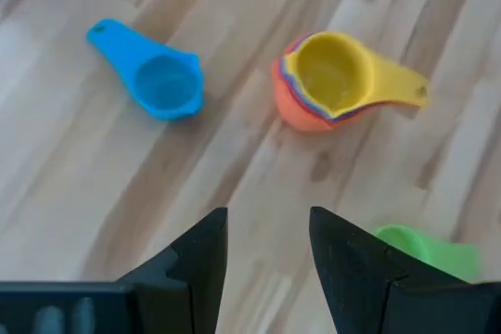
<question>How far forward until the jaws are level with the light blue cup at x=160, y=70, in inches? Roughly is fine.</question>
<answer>The light blue cup at x=160, y=70: 8 in.</answer>
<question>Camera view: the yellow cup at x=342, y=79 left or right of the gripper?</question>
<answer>Hmm, right.</answer>
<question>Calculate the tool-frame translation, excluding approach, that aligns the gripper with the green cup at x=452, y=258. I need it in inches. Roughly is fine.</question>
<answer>You'd move 7 in right and 5 in down.</answer>
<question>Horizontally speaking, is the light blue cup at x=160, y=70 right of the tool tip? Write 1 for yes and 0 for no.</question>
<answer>0</answer>
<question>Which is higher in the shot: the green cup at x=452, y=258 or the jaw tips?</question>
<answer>In the shot, the jaw tips appear higher than the green cup at x=452, y=258.</answer>
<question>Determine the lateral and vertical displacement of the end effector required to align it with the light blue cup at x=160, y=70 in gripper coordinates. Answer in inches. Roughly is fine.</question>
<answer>Shift 4 in left and 2 in up.</answer>
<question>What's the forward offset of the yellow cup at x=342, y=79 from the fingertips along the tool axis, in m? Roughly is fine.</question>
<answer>0.20 m ahead.</answer>
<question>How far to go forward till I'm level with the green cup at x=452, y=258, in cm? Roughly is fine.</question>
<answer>The green cup at x=452, y=258: 14 cm.</answer>
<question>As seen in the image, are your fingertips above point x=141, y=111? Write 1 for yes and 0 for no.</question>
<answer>0.</answer>
